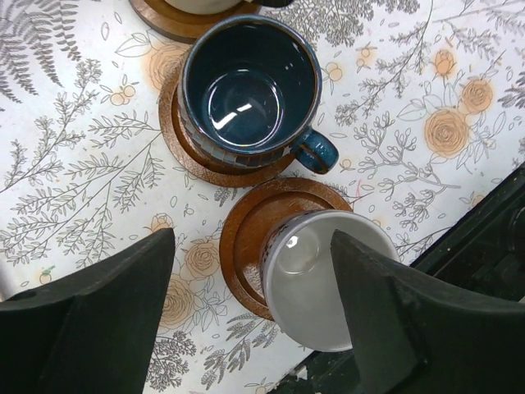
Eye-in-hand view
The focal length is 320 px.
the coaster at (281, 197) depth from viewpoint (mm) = 238
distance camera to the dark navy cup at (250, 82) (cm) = 23
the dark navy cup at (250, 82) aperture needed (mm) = 76
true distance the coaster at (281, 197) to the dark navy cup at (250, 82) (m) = 0.08
